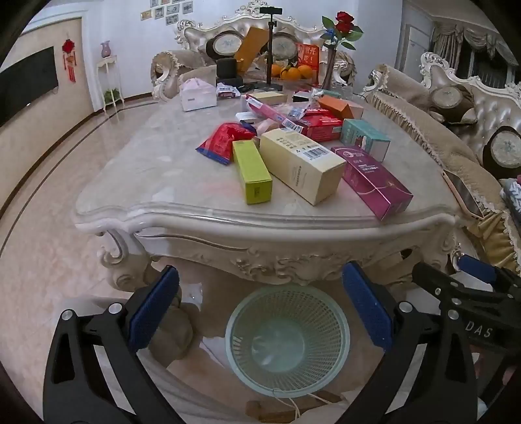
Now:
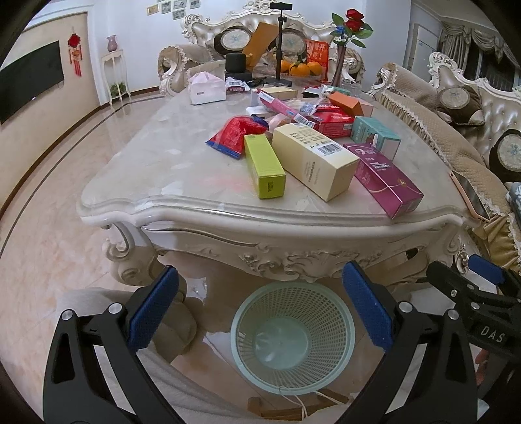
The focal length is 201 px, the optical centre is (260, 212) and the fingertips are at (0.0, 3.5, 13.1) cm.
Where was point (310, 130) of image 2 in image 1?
[297, 135]
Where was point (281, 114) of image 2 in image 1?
[270, 119]
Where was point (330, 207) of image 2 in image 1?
[318, 210]
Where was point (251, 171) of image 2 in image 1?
[239, 177]
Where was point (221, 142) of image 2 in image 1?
[211, 148]
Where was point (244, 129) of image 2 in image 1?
[232, 136]
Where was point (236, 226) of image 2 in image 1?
[225, 231]
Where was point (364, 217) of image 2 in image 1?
[353, 220]
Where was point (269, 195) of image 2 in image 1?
[256, 200]
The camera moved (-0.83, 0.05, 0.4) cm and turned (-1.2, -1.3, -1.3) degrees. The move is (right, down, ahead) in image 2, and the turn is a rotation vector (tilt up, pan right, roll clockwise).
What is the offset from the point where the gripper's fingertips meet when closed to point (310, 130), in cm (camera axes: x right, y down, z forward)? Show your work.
In image 1: (297, 135)
Lens distortion: small
With the camera's turn undone = (297, 135) rotated by (1.2, 1.3, 1.3) degrees = (304, 131)
Shift in x = 304 - 310 = -6 px, too small to triangulate
Depth ≈ 23.1 cm
Right of the camera ≈ 6.3 cm
Down from the camera ≈ -10.1 cm
Offset = (right, down, depth) - fingertips = (6.3, -10.1, 23.1) - (0.0, 3.5, 13.1) = (6.3, -13.6, 10.0) cm
Between the fingers? no
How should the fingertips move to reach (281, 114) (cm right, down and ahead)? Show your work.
In image 1: (270, 119)
Lens distortion: small
With the camera's turn undone = (270, 119) rotated by (1.2, 1.3, 1.3) degrees = (277, 114)
Shift in x = 277 - 281 = -4 px, too small to triangulate
Depth ≈ 29.2 cm
Right of the camera ≈ 3.5 cm
Down from the camera ≈ -15.5 cm
Offset = (right, down, depth) - fingertips = (3.5, -15.5, 29.2) - (0.0, 3.5, 13.1) = (3.5, -19.0, 16.1) cm
Between the fingers? no
